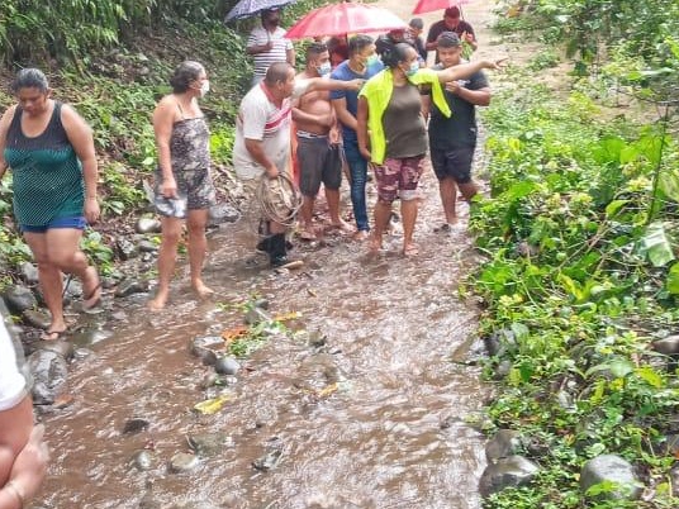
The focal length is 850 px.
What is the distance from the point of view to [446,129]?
23.6 ft

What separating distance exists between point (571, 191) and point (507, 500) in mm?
3391

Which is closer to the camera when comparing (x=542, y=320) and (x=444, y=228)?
(x=542, y=320)

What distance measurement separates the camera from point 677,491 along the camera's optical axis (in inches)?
139

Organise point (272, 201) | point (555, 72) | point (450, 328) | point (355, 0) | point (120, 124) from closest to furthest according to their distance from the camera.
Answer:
point (450, 328) < point (272, 201) < point (120, 124) < point (555, 72) < point (355, 0)

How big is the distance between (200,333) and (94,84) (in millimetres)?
4515

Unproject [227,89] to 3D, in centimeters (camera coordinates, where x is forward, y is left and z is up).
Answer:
(1141, 151, 222)

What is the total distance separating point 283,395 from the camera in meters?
4.84

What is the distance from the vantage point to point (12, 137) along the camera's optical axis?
17.1 feet

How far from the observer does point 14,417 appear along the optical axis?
6.49ft

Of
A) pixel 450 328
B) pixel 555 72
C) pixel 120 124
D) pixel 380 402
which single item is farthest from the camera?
pixel 555 72

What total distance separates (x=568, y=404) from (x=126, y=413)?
7.86 ft

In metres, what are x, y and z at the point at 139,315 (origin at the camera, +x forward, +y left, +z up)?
(6.05, 1.43, -0.44)

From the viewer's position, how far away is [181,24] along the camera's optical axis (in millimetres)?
12135

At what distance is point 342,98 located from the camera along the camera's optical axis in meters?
7.24

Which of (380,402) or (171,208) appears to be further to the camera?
(171,208)

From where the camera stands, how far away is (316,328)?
5745mm

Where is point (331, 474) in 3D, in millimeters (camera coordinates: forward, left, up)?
(4058, 39, -1051)

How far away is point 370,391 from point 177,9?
897 centimetres

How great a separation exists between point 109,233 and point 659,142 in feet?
14.7

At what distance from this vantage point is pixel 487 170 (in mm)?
8663

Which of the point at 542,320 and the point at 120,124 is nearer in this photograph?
the point at 542,320

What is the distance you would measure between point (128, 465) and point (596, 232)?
11.3 feet
